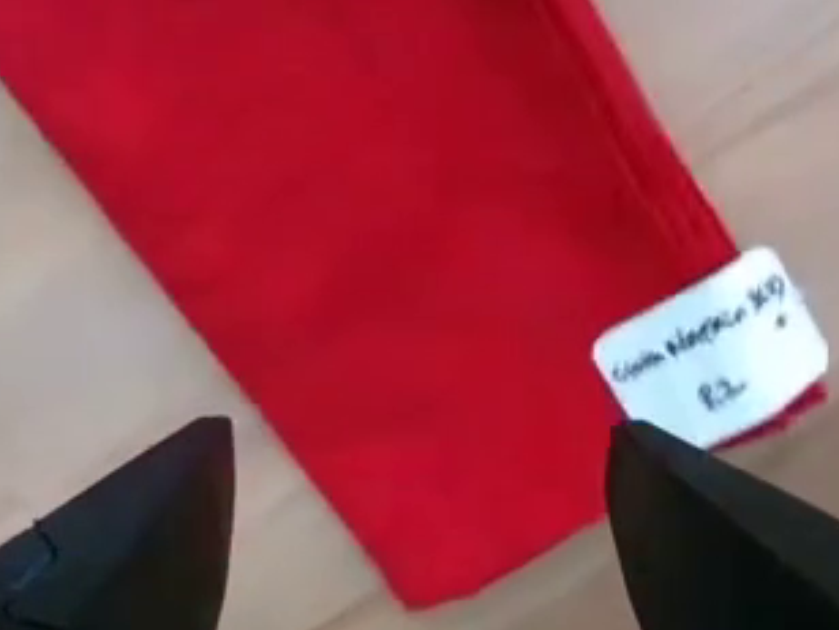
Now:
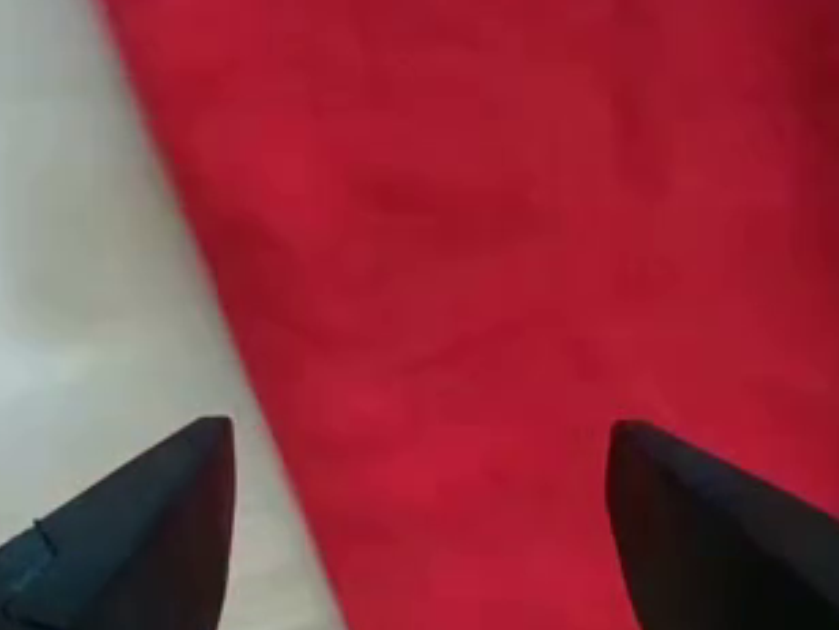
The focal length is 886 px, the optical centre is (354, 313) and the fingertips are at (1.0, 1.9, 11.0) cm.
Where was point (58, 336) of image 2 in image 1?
[17, 257]
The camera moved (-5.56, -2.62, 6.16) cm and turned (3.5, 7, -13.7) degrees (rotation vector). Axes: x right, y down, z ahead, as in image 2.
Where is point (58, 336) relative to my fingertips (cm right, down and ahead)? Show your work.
In image 1: (17, 257)
Lens distortion: small
With the camera's turn undone = (17, 257) rotated by (-3.5, -7, 13.7) degrees = (-93, 214)
Shift in x = -93 − 58 = -151 px
Pixels from centre = -93 − 354 = -447 px
Depth = (focal length × move right − pixels from centre × move ahead) / shift = (886 × (-5.56) − (-447) × 6.16) / (-151) = (-4926.16 − (-2753.52)) / (-151) = -2172.64 / (-151) = 14.4 cm
Right of the camera = (x − centre x) × depth / focal length = (58 − 354) × 14.4 / 886 = -4.8 cm
Down from the camera = (y − centre y) × depth / focal length = (336 − 313) × 14.4 / 886 = 0.4 cm
From the fingertips = (right, down, depth) − fingertips = (-4.8, 0.4, 14.4) − (1.0, 1.9, 11.0) = (-5.8, -1.5, 3.4) cm
If I closed now, would that point be between the fingertips? no
